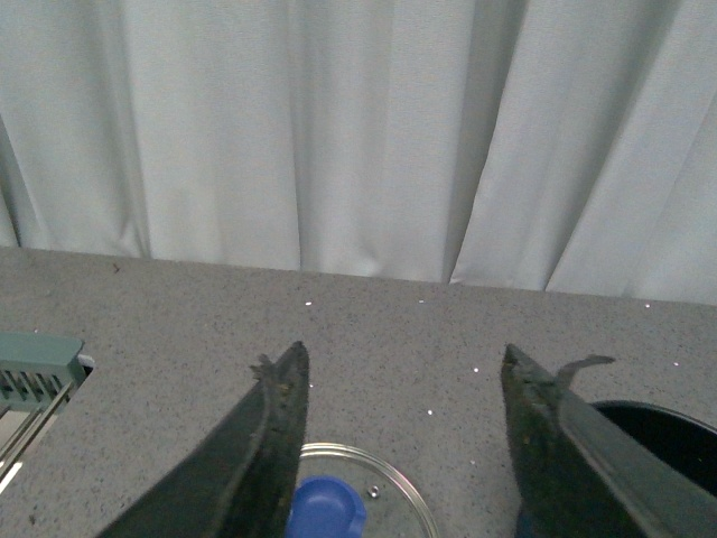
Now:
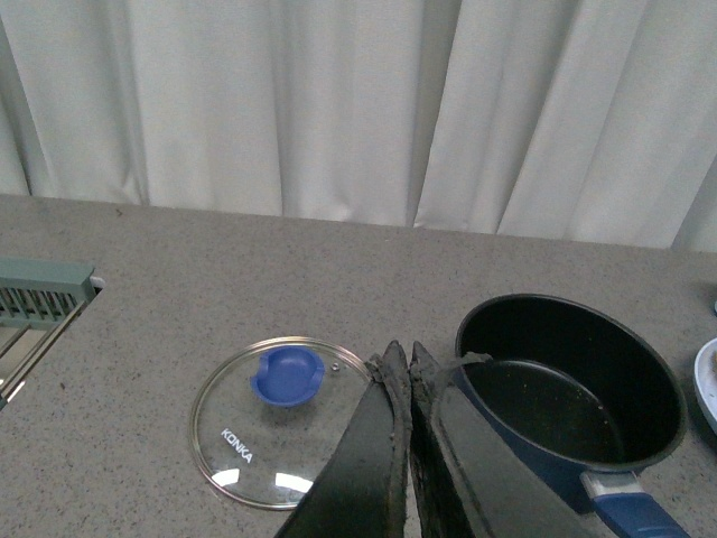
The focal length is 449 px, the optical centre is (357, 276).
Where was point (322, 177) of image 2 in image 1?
[346, 228]
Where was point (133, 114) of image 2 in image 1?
[132, 160]
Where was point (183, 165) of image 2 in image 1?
[188, 215]
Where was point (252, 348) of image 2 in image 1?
hidden
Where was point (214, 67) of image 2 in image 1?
[224, 108]
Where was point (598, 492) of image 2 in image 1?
out of view
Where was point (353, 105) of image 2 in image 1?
[385, 150]
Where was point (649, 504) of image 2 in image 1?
out of view
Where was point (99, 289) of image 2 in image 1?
[89, 369]
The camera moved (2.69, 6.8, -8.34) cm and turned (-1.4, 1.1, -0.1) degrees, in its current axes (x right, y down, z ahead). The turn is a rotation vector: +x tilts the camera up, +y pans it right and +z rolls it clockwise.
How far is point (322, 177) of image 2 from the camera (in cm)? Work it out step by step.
In image 1: (346, 228)
Lens distortion: small
Corrected for the turn = (346, 228) rotated by (1.4, -1.1, 0.1) degrees = (337, 217)
Parallax in y = 217 - 177 = 40 px
Pixels from centre = 217 - 276 = -59 px
Depth = (focal length · move down - pixels from centre · move ahead) / parallax = (449 · 6.8 - (-59) · (-8.34)) / 40 = (3053.2 - 492.06) / 40 = 2561.14 / 40 = 64.0 cm
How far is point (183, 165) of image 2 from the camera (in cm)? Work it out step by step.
In image 1: (188, 215)
Lens distortion: small
Corrected for the turn = (188, 215) rotated by (1.4, -1.1, 0.1) degrees = (178, 203)
Parallax in y = 203 - 165 = 38 px
Pixels from centre = 203 - 276 = -73 px
Depth = (focal length · move down - pixels from centre · move ahead) / parallax = (449 · 6.8 - (-73) · (-8.34)) / 38 = (3053.2 - 608.82) / 38 = 2444.38 / 38 = 64.3 cm
